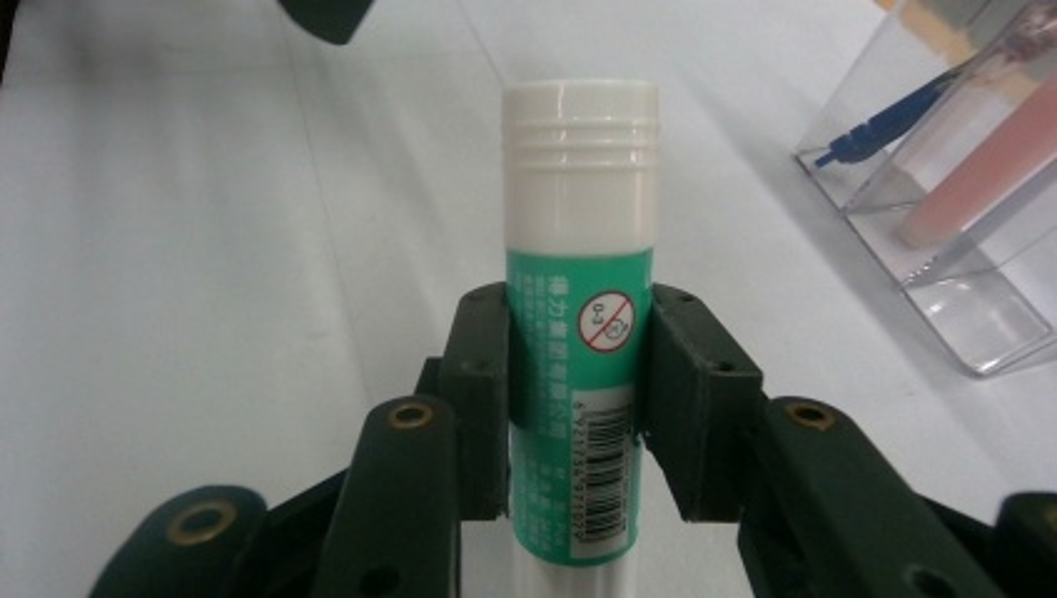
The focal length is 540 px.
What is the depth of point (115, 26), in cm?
23.8
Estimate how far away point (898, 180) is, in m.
0.212
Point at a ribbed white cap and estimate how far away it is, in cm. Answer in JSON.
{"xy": [577, 123], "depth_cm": 8.1}
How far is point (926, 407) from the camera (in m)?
0.191
